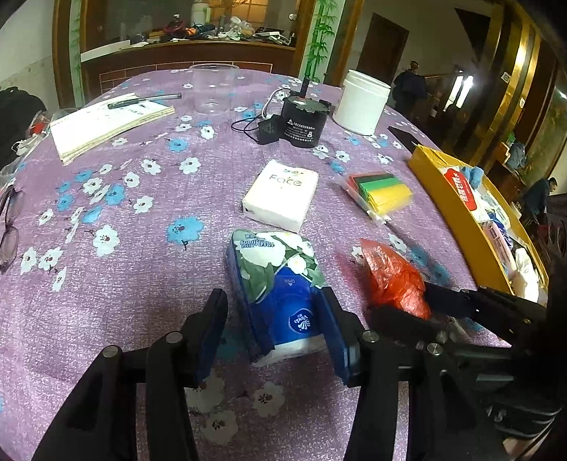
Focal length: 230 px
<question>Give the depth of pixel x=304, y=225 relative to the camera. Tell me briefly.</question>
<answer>About 18.2 cm from the camera.</answer>
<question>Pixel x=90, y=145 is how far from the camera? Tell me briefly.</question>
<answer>19.8 cm, roughly.</answer>
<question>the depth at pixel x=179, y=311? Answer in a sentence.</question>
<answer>It's 11.8 cm away.</answer>
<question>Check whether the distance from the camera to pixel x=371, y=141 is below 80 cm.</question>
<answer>yes</answer>
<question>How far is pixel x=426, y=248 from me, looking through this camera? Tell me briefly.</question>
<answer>Estimated at 20.1 cm.</answer>
